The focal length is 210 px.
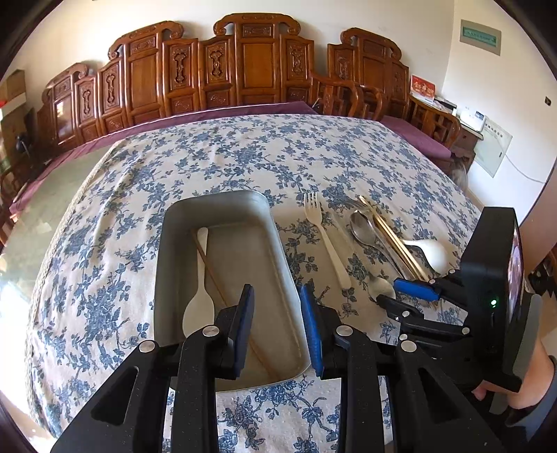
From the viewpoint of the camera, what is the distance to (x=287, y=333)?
7.76 inches

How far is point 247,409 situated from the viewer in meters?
0.143

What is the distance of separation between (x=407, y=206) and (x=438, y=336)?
282 millimetres

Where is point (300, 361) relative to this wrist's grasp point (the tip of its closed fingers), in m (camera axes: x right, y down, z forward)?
(0.021, 0.084, 0.048)

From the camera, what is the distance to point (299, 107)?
1063 millimetres

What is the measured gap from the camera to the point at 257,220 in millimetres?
282

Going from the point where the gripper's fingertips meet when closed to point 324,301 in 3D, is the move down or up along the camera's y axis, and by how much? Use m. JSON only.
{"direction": "down", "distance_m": 0.035}

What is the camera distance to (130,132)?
87.7cm

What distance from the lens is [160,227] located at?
27.9 centimetres

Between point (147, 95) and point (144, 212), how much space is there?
1156 mm

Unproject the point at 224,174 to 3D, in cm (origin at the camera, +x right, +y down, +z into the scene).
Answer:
(-9.8, -11.3, 36.9)

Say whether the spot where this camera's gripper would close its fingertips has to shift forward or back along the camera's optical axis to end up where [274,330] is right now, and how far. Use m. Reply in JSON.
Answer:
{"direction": "forward", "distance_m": 0.068}

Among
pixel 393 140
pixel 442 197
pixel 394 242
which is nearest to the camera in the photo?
pixel 394 242

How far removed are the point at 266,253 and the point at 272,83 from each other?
1.225 m

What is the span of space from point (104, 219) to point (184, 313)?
0.249 metres

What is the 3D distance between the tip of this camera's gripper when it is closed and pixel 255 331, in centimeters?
9.1

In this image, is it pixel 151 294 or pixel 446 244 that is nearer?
pixel 151 294

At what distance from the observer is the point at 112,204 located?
0.305 meters

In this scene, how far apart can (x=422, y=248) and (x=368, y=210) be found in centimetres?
10.5

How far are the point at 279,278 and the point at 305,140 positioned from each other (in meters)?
0.388

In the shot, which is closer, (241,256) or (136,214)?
(241,256)

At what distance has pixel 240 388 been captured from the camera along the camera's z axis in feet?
0.516

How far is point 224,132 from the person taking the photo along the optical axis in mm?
511

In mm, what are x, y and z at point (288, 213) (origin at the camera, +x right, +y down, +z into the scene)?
(15, -34, 309)

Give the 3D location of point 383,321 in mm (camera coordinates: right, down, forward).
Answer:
(117, 94, 205)

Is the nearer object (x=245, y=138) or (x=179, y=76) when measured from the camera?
(x=245, y=138)

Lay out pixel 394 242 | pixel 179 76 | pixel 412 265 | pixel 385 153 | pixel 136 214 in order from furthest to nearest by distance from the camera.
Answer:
pixel 179 76
pixel 385 153
pixel 136 214
pixel 394 242
pixel 412 265
